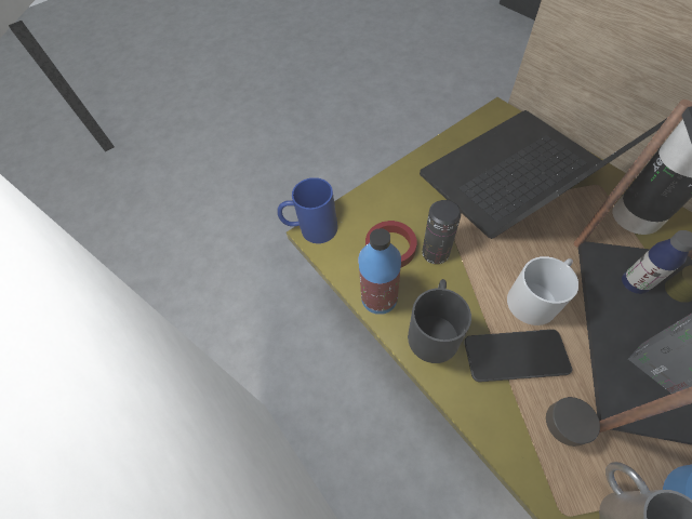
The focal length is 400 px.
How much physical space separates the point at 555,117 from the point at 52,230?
1076 millimetres

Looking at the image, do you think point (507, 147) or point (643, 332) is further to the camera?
point (507, 147)

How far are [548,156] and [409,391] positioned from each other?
0.973 metres

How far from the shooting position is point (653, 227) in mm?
744

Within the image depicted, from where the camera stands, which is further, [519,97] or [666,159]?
[519,97]

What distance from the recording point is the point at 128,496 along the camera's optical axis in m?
0.265

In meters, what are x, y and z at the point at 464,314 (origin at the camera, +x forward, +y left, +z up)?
(0.619, -0.185, -0.085)

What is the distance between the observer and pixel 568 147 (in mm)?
879

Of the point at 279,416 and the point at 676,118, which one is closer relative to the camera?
the point at 676,118

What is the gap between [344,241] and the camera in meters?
0.804

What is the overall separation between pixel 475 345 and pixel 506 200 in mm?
324

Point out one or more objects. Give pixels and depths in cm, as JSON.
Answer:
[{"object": "bottle", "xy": [659, 263], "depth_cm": 61.7}, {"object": "mug", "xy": [544, 284], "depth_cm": 70.9}, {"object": "cylinder", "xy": [572, 422], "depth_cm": 57.1}]

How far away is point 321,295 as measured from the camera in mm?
1722

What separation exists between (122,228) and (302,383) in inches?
48.73

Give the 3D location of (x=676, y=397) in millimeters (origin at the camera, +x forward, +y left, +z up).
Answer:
(429, -358, -149)

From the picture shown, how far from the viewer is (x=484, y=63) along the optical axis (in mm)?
2509

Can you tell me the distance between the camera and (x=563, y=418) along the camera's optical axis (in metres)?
0.574

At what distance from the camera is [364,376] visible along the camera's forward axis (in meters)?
1.526
